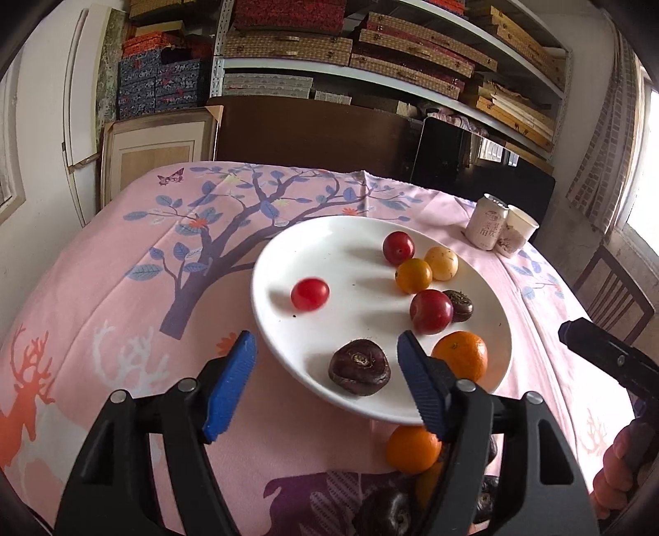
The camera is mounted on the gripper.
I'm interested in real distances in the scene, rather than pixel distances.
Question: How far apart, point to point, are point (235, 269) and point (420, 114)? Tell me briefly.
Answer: The 3D distance between point (235, 269) and point (420, 114) comes to 1.255 meters.

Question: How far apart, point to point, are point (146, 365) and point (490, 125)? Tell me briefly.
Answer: The 3D distance between point (146, 365) and point (490, 125) comes to 1.495 meters.

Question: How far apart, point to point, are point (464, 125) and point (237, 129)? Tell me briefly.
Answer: The 3D distance between point (464, 125) and point (237, 129) comes to 1.070 meters.

